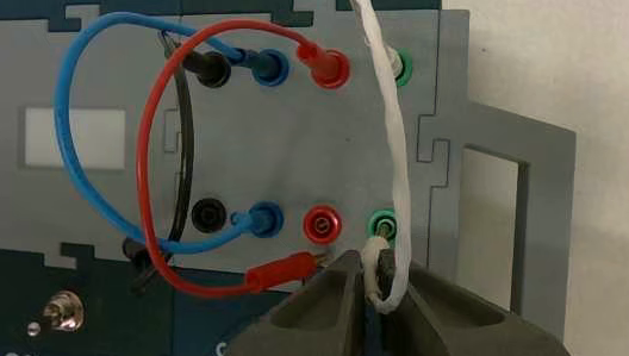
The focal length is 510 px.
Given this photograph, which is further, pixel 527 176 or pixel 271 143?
pixel 271 143

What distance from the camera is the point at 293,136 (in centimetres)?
19.1

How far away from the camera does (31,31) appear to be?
22.1 cm

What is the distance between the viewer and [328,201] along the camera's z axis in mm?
188

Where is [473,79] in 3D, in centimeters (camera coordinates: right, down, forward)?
(8.1, -5.0, 25.4)

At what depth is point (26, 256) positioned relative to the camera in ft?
0.740

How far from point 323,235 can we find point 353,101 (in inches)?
1.97

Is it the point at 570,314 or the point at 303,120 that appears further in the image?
the point at 570,314

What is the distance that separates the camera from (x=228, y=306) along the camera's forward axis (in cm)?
20.0

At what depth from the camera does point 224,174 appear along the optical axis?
19.9cm

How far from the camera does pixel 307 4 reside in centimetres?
18.8

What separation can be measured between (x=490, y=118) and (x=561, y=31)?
0.349 ft

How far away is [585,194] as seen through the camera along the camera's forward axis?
240 mm

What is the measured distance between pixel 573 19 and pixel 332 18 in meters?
0.133

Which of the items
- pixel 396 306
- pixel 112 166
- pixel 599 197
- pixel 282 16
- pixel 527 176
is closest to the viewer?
pixel 396 306

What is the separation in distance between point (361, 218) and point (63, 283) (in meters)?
0.132

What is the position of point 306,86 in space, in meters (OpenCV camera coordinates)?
(-0.003, -0.034, 0.189)
